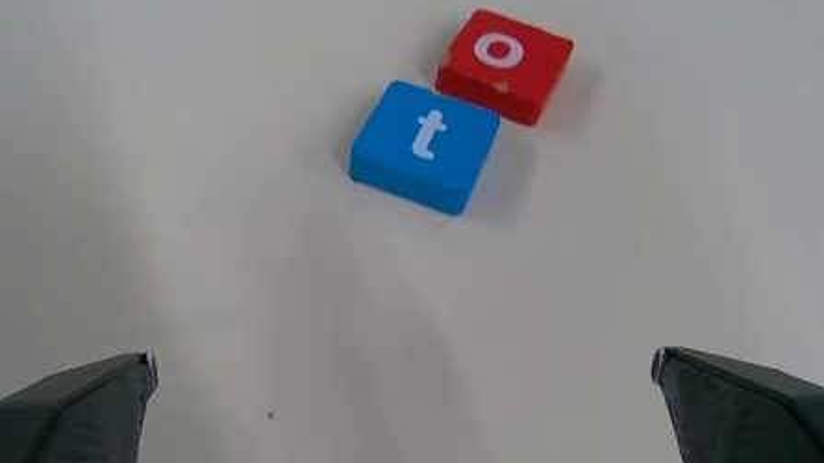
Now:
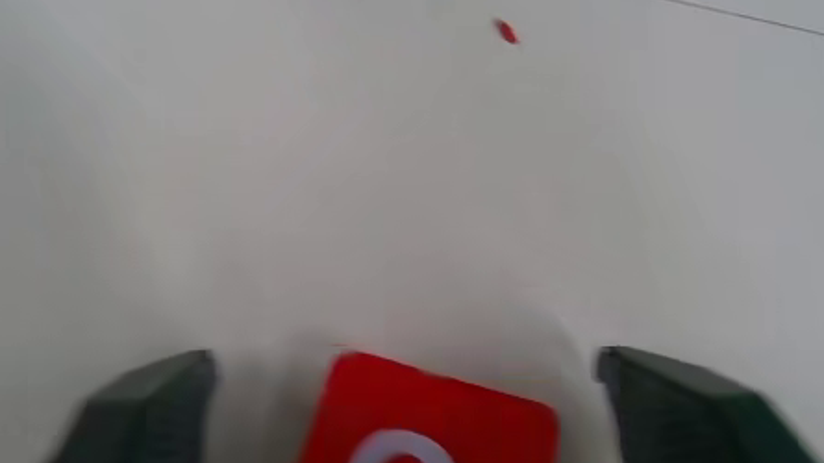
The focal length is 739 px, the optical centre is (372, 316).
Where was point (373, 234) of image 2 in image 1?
out of view
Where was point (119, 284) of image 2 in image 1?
out of view
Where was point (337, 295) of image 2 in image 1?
out of view
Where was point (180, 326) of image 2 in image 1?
out of view
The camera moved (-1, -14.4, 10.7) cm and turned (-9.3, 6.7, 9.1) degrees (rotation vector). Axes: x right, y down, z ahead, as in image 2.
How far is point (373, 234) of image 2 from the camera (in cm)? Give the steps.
In image 1: out of view, so can't triangulate
Depth ≈ 11.6 cm
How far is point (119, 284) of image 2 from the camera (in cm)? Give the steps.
In image 1: out of view, so can't triangulate
Depth ≈ 11.1 cm
